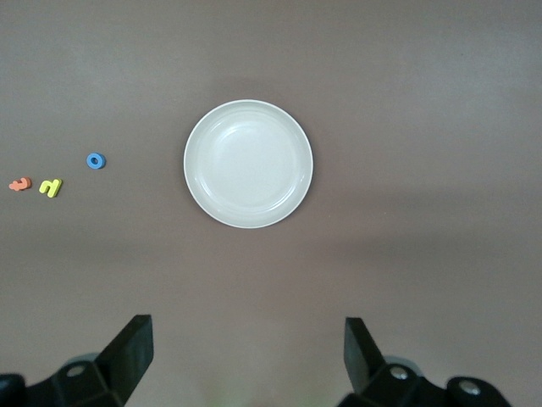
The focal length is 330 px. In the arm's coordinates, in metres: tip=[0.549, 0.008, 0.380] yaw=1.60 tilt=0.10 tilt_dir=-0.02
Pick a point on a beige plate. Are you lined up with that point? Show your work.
Beige plate: at (249, 164)
Spot straight below the gripper: (265, 191)
Offset right in the image ≈ -0.024 m
Offset up in the image ≈ 0.045 m
Image right, in the arm's axes = (cos(yaw), sin(yaw)) = (cos(1.60), sin(1.60)) = (-0.029, 1.000)
Image up, in the arm's axes = (-sin(yaw), cos(yaw)) = (-1.000, -0.029)
Move = offset right · image right + offset up · image up = -0.024 · (-0.029, 1.000) + 0.045 · (-1.000, -0.029) = (-0.044, -0.025) m
Goal = tip + move = (0.549, 0.008) + (-0.044, -0.025) = (0.505, -0.017) m
Distance to move = √((-0.044)² + (-0.025)²) = 0.051 m
Lined up (within 0.02 m)? 0.051 ≥ 0.02, so no
